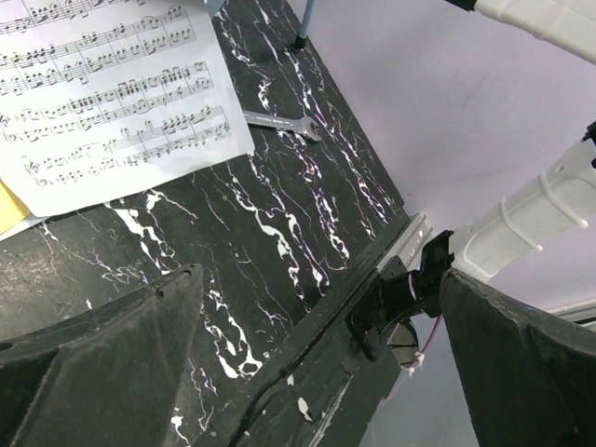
<question>At what distance from the camera does point column 146, row 51 appear in meters? Leave out the unit.</question>
<answer>0.345</answer>
<question>Determine whether point column 409, row 397 or point column 492, row 103 is closer to the camera.</question>
<answer>point column 409, row 397</answer>
<question>Say which is more distant from the camera: point column 390, row 73 or point column 575, row 112.</question>
<answer>point column 390, row 73</answer>
<question>Judge whether point column 304, row 102 lies more than 1 meter away from the camera. Answer yes or no.</question>
<answer>No</answer>
<question>Range to point column 61, row 28 in meters? Leave out the unit.</question>
<answer>0.337</answer>
<question>Taking depth into account, what's the distance between point column 390, row 73 and point column 146, row 51 in meters? Leave out the unit.</question>
<answer>0.508</answer>
